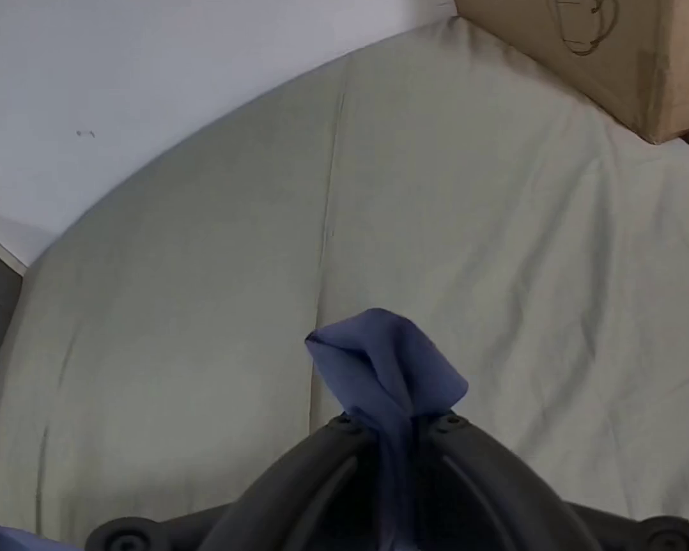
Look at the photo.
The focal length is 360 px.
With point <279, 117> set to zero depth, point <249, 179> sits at -94 millimetres.
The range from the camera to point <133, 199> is 713 millimetres.
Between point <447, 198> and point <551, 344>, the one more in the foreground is point <551, 344>.
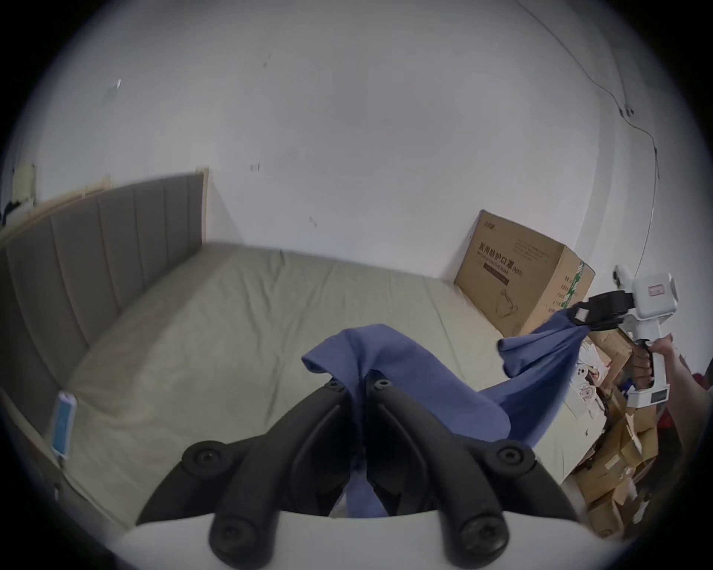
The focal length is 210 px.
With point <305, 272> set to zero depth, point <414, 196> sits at 134 millimetres.
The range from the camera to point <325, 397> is 84 millimetres.
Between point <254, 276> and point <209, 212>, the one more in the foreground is point <254, 276>.
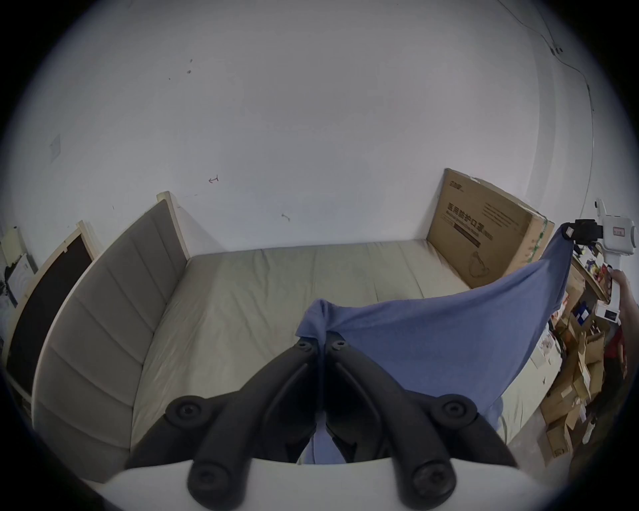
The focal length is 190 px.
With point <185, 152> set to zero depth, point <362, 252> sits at 364 millimetres.
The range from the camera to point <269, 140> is 697 millimetres.
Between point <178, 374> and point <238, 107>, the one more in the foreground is point <178, 374>.
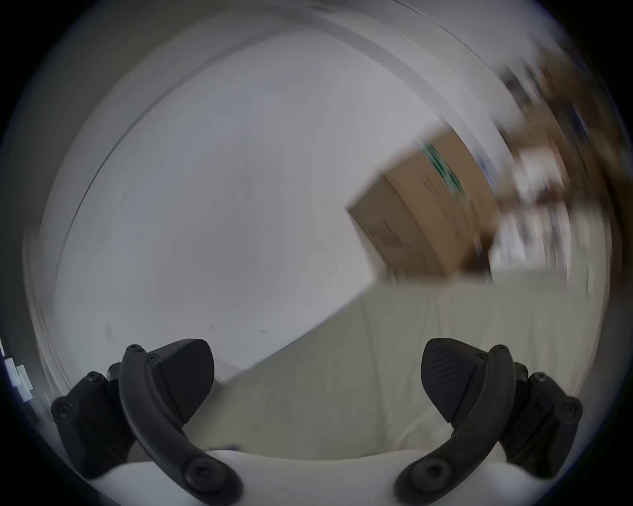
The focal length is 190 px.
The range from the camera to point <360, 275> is 1214 millimetres.
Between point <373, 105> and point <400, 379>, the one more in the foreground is point <400, 379>.
